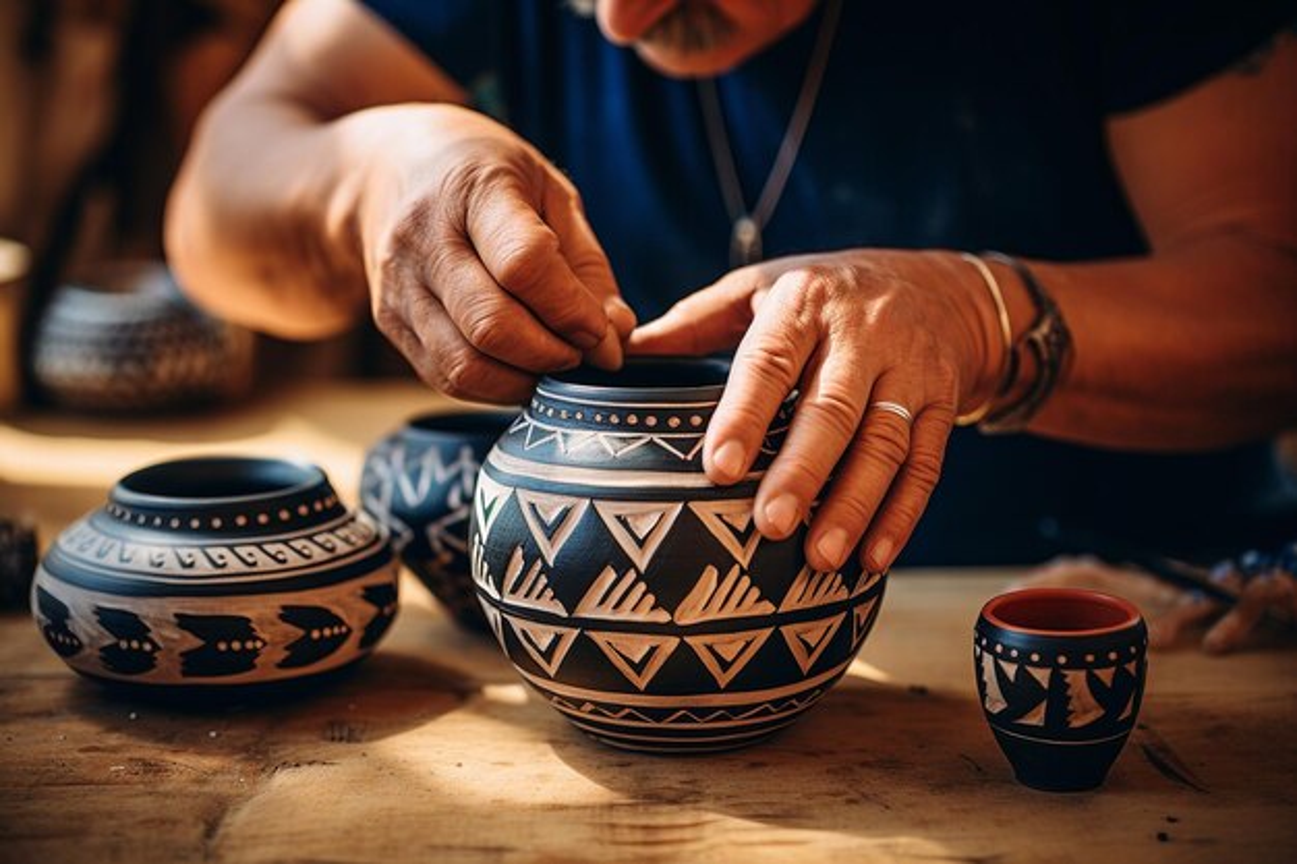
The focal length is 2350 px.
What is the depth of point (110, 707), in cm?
99.4
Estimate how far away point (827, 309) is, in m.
0.947
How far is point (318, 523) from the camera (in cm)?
100.0
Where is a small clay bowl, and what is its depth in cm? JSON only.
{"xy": [218, 579], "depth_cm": 96.6}
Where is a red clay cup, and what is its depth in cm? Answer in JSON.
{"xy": [1059, 682], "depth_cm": 88.8}
